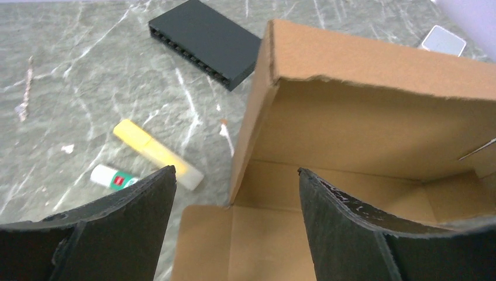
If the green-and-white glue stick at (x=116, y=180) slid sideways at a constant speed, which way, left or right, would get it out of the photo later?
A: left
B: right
B: right
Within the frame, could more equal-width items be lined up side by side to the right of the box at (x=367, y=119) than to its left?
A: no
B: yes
A: no
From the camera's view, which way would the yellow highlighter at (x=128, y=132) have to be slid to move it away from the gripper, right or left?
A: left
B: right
A: left
